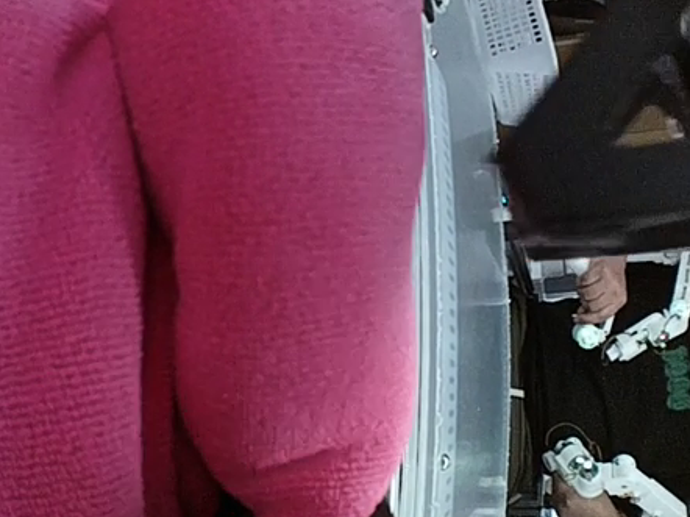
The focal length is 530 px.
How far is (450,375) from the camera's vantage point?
1.086 feet

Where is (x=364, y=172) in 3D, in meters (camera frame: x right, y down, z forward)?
(0.003, -0.012, 0.073)

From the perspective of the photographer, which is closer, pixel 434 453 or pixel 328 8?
pixel 328 8

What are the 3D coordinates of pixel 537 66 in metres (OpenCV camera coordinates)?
(0.282, -0.271, 0.688)

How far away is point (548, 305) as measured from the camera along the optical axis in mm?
968

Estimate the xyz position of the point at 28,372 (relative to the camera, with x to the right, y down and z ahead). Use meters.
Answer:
(-0.039, 0.015, 0.057)

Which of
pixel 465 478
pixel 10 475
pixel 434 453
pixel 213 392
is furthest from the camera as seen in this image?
pixel 465 478

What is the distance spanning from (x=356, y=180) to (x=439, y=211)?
0.868 feet

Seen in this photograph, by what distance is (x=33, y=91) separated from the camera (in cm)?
5.9

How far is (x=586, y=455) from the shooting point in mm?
825

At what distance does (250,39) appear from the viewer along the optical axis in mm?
65

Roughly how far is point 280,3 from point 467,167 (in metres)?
0.422

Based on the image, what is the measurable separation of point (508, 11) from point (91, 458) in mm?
783

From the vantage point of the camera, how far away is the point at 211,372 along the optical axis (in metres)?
0.073

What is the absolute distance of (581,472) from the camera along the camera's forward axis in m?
0.805

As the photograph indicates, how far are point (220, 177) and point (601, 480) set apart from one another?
36.91 inches

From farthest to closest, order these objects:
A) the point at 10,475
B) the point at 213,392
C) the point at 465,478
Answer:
1. the point at 465,478
2. the point at 213,392
3. the point at 10,475

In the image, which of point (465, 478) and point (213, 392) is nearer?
point (213, 392)

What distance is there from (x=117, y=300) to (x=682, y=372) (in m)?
0.978

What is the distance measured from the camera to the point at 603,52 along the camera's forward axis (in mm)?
66

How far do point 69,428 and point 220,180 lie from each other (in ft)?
0.130

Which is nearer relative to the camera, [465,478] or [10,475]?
[10,475]

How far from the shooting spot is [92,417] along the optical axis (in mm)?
62
